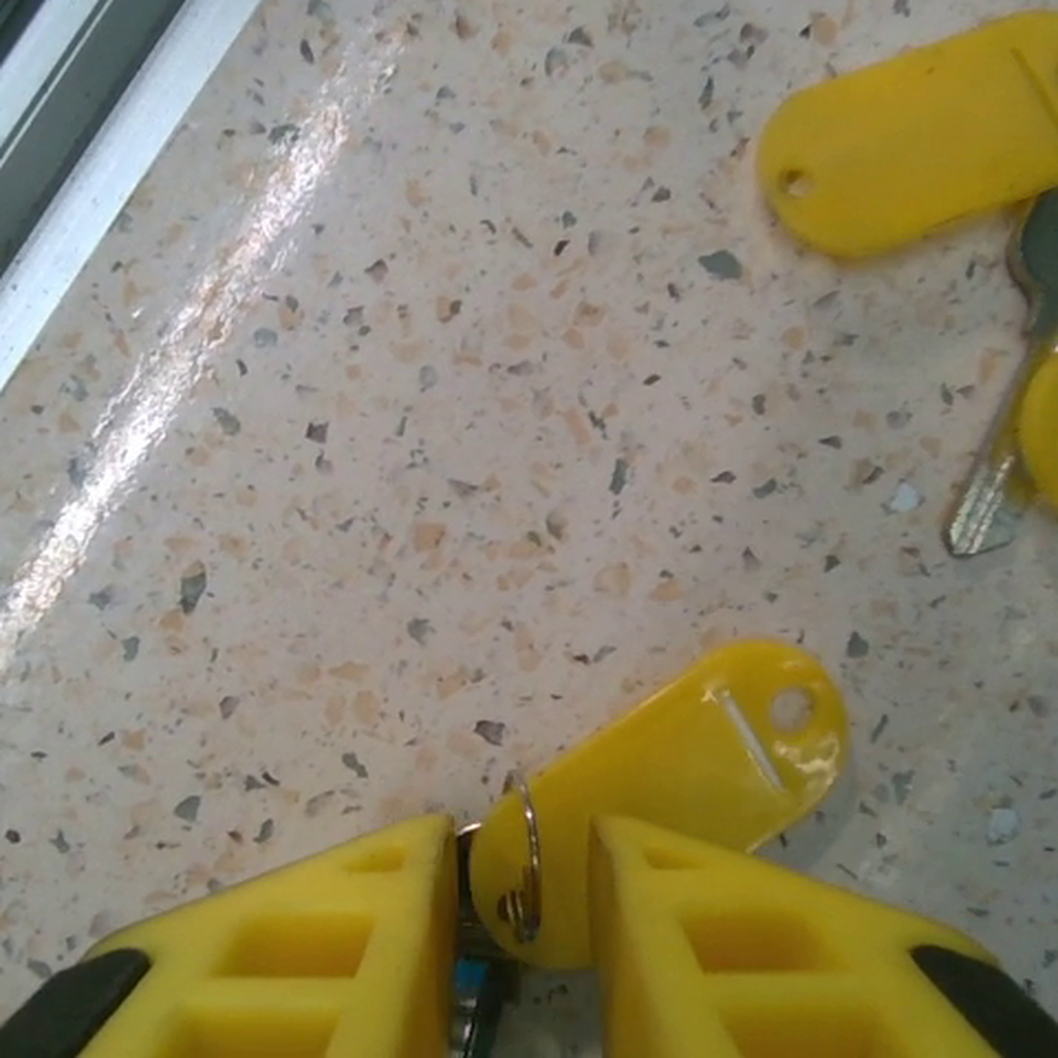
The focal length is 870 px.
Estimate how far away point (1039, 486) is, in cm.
10.3
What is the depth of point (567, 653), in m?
0.101
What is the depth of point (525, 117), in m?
0.102
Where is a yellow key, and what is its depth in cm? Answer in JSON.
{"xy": [931, 137], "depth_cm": 10.2}
